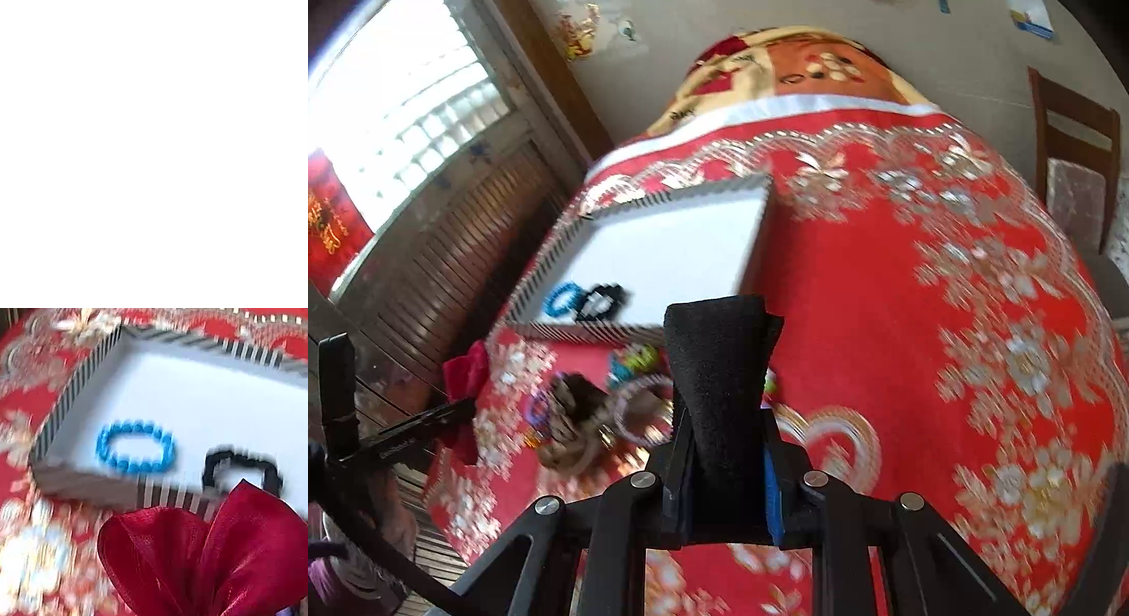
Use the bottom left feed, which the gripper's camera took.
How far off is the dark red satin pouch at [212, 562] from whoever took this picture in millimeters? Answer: 116 mm.
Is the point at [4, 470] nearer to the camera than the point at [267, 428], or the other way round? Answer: The point at [4, 470].
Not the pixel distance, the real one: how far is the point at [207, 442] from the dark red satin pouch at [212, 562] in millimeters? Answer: 202 mm.
